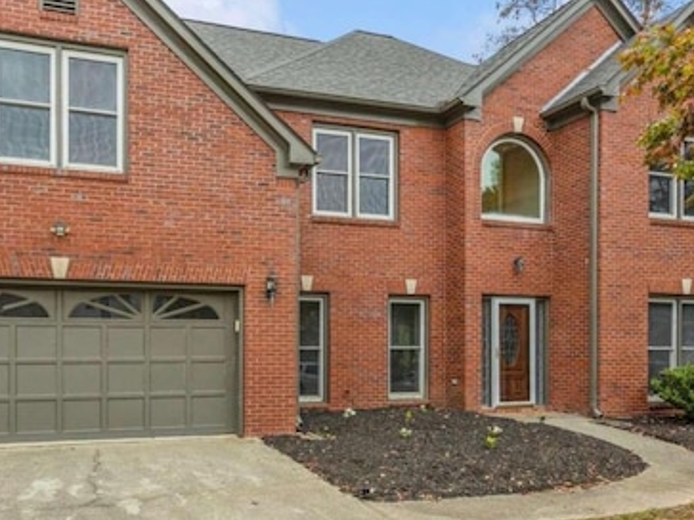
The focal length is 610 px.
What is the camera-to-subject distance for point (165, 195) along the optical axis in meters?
8.11

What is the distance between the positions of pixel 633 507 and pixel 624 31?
10.6 meters

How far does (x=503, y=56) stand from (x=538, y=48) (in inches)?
24.3

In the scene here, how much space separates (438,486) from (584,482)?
5.75ft

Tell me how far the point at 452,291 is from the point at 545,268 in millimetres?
2027

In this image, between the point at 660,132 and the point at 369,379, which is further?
the point at 369,379

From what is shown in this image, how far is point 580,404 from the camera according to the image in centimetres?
1198

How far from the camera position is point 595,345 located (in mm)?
11831

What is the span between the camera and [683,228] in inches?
505

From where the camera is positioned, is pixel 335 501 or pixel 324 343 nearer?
pixel 335 501

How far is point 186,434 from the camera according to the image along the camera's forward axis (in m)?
8.15

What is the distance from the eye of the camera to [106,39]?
791 cm

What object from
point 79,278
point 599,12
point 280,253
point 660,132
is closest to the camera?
point 660,132

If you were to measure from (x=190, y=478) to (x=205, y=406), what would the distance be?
7.09ft

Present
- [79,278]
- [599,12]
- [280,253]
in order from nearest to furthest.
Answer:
1. [79,278]
2. [280,253]
3. [599,12]

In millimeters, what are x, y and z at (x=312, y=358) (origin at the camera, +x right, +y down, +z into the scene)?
(-663, 1789, 10989)

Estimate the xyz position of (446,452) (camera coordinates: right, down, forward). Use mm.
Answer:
(1204, 2429, 7899)

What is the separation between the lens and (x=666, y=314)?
42.1ft

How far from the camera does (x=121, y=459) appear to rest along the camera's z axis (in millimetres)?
6752

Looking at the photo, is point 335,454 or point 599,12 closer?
point 335,454

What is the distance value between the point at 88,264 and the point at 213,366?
7.35 feet

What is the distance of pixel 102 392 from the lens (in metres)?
7.68

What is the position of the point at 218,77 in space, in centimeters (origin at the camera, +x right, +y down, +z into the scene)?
(-184, -259, 849)
